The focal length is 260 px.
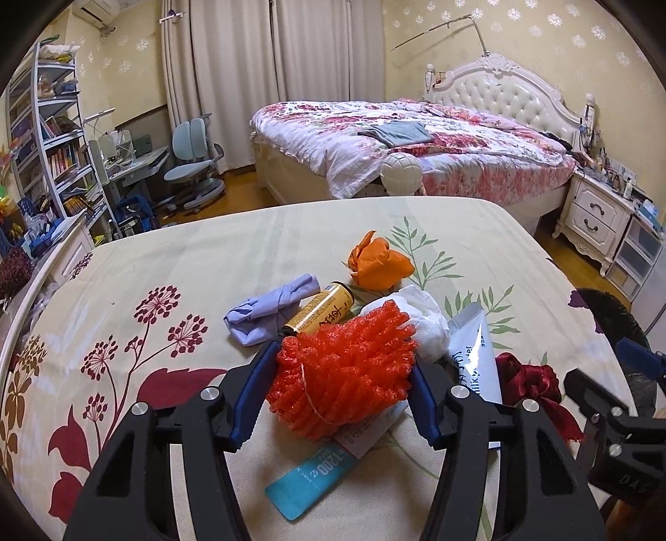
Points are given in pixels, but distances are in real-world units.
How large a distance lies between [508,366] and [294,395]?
119 millimetres

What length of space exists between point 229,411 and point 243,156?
112.39 inches

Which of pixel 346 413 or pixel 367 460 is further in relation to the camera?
pixel 367 460

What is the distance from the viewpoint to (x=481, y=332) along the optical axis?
0.421ft

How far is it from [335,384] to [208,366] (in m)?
0.116

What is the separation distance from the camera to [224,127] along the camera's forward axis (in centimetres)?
209.0

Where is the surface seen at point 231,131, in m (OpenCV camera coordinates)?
(-1.053, -1.520, 2.149)

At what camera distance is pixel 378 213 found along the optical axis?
0.302m

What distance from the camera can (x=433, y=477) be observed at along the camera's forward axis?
0.097 m

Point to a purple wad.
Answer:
(271,310)

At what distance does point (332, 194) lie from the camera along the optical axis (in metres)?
0.598

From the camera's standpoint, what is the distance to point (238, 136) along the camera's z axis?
7.296 ft

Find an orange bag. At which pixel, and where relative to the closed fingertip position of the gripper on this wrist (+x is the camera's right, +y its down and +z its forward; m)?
[379, 266], offset (0.030, -0.043, 0.039)

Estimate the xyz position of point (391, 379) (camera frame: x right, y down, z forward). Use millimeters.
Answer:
(20, 36, 85)

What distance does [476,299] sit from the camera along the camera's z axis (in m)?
0.190

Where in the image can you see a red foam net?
(346, 371)

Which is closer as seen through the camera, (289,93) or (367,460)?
(367,460)

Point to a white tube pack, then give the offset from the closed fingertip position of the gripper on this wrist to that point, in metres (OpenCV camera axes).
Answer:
(479, 358), offset (0.078, 0.008, -0.014)

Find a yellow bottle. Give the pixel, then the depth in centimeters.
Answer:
[325,310], 16.5 centimeters

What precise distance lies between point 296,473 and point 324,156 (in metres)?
0.664

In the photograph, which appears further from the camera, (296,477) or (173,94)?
(173,94)

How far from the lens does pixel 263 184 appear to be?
206.7cm

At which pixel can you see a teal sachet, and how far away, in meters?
(304,479), 0.098 meters
